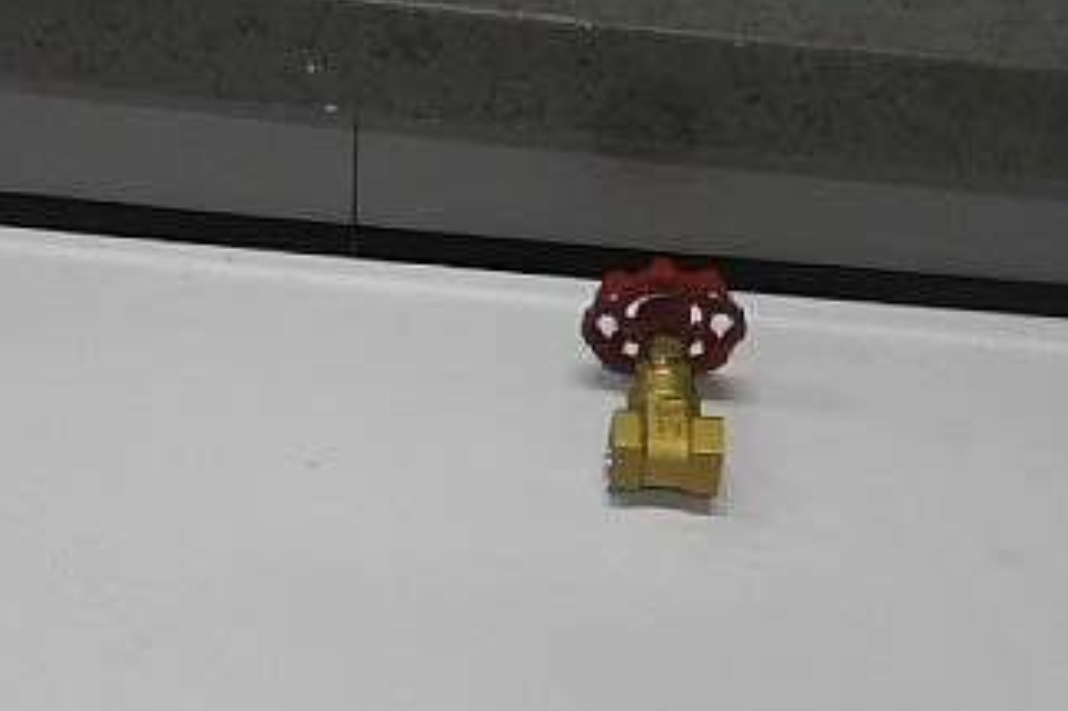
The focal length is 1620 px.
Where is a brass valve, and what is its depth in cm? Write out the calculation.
Pixel: (662, 322)
Opposite edges: (638, 488), (674, 266)
Size in the image = sqrt((674 - 638)^2 + (488 - 266)^2) = 225 px
Actual size: about 7.1 cm
Distance = focal length * actual size / size in the image = 1620 * 7.1 / 225 = 51.1 cm
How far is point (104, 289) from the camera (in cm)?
55.0
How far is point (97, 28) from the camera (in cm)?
52.1
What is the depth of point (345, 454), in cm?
49.8
